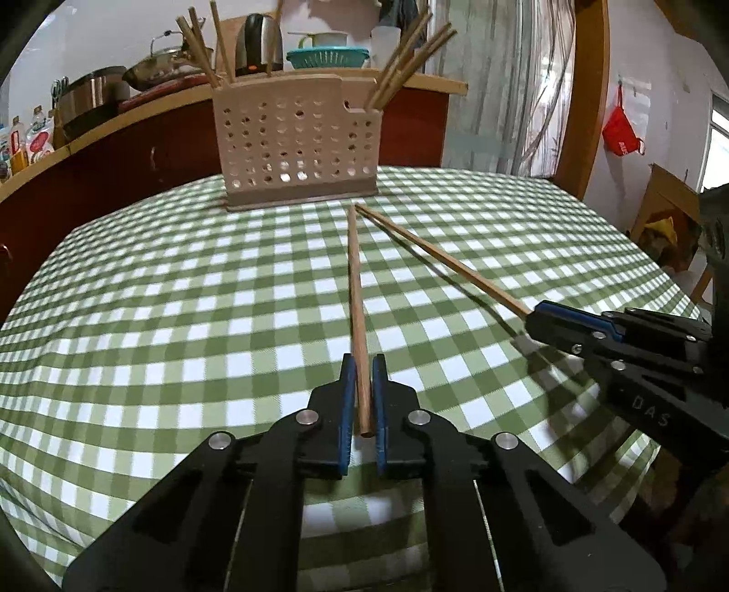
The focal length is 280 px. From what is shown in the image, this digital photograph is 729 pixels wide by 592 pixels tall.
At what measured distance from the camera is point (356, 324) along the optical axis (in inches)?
6.01

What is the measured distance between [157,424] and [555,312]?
0.227 metres

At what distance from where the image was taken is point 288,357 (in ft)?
0.483

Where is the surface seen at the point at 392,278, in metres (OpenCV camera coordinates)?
(0.021, -0.011, 0.204)

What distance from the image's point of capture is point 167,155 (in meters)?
0.518

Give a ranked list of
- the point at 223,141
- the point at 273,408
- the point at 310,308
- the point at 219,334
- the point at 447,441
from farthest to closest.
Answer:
the point at 223,141 → the point at 310,308 → the point at 219,334 → the point at 273,408 → the point at 447,441

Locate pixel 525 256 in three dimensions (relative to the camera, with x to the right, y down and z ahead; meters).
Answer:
(0.159, -0.037, 0.241)

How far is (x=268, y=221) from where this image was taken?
27.3cm

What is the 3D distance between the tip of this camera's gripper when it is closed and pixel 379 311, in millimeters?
53

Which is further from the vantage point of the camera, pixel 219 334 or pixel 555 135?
pixel 555 135

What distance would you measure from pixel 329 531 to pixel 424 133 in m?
0.785

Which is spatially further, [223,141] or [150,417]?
[223,141]

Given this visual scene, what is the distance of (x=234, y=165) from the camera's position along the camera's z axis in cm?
26.0

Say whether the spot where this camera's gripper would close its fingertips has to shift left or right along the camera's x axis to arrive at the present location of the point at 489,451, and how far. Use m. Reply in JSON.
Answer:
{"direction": "right", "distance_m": 0.036}

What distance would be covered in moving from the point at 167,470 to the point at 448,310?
189 millimetres

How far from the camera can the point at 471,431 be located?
0.383ft

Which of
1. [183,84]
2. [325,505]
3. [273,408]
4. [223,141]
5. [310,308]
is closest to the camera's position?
[325,505]

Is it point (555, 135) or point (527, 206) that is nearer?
point (527, 206)

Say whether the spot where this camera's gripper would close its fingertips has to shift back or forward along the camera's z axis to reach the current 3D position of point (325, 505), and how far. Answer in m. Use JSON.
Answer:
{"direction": "back", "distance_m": 0.040}

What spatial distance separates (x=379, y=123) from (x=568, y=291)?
259mm

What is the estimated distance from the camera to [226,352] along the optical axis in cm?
14.6

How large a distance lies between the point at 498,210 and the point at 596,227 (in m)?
0.220

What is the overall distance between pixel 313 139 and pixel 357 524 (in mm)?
315

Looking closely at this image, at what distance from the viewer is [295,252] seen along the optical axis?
0.227 metres

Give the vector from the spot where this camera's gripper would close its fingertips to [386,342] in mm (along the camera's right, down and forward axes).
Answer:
(13, -7, 28)

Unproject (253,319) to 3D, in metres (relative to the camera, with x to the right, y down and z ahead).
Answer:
(-0.069, 0.016, 0.167)

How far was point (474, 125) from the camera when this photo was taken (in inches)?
54.02
